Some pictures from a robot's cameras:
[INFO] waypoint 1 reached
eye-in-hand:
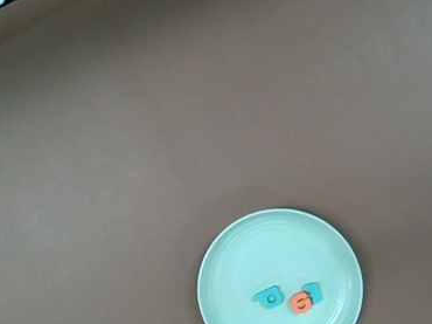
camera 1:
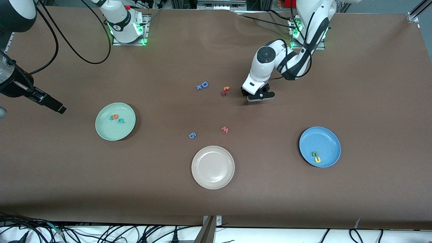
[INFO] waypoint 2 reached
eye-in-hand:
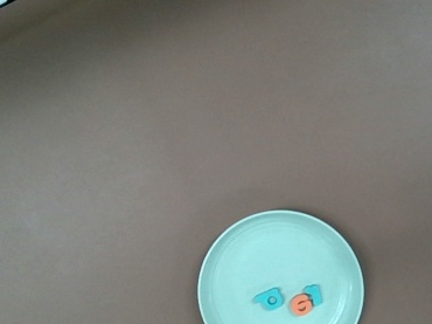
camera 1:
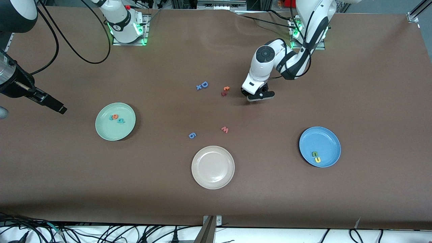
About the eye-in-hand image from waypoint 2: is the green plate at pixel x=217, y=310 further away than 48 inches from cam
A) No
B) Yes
A) No
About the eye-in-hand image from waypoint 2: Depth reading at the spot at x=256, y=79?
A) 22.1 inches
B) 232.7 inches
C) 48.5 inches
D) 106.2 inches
A) 22.1 inches
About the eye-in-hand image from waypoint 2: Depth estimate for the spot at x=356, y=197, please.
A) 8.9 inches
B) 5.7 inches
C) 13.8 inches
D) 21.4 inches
D) 21.4 inches
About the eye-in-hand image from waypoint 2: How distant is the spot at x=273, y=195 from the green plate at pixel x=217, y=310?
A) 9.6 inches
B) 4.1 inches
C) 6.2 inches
C) 6.2 inches
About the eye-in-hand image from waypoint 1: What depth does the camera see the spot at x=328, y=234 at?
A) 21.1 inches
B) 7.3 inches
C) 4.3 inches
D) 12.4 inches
A) 21.1 inches
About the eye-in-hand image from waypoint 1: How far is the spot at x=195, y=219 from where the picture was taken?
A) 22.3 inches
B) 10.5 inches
A) 22.3 inches
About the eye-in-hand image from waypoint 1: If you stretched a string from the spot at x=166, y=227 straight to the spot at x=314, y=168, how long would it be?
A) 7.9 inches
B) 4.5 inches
A) 7.9 inches
